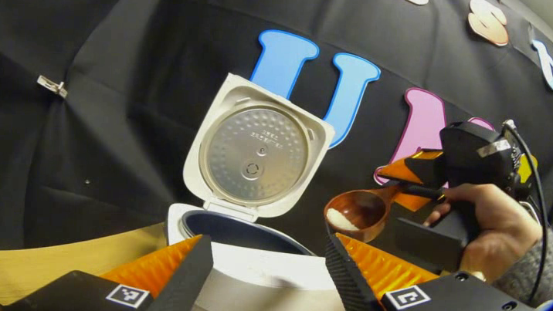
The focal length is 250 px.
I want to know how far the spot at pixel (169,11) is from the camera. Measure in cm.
60.3 centimetres

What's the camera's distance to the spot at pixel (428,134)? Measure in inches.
22.4 inches

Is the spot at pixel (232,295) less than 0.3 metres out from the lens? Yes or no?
yes

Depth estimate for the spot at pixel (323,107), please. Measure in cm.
58.9 centimetres

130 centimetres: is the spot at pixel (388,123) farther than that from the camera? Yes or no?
no

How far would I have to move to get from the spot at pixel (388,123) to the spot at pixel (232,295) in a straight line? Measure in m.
0.570 metres

